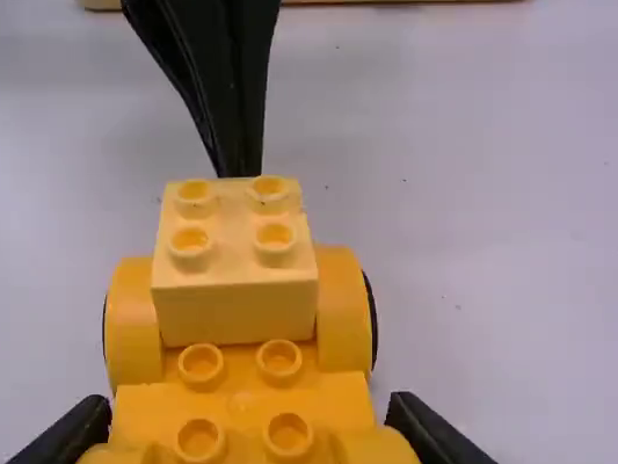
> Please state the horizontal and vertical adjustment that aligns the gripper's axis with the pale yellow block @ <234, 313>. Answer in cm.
0.4 to the left, then 2.3 up
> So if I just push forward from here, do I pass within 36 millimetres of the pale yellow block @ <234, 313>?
Yes
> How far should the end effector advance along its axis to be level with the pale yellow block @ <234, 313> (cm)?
0.6
